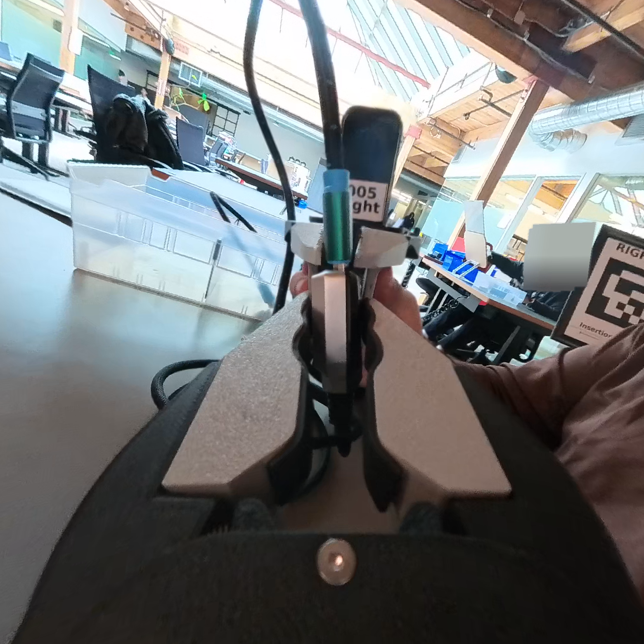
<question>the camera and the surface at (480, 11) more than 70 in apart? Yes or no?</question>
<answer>Yes</answer>
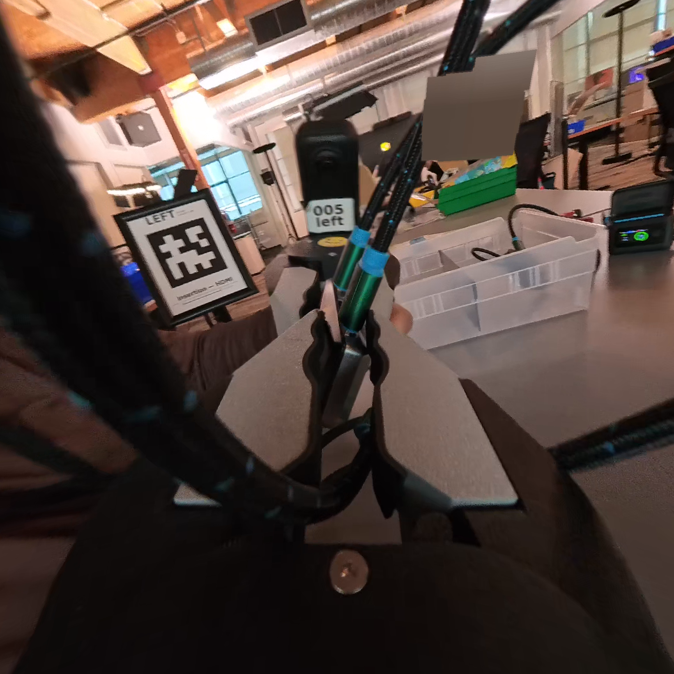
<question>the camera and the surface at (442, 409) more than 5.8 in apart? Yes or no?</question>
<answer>No</answer>
